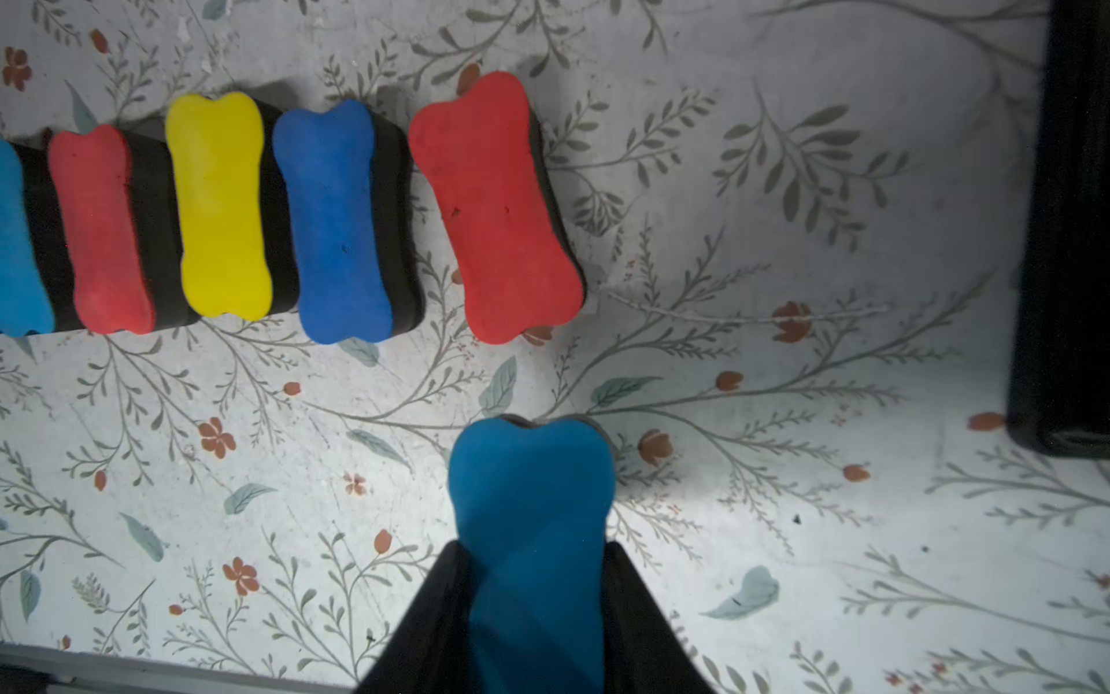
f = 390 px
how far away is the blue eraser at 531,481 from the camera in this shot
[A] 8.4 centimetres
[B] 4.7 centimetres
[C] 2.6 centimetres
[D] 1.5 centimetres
[A]
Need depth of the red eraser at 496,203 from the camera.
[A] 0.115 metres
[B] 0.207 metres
[A]
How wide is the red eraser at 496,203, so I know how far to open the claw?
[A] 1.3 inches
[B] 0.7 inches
[A]
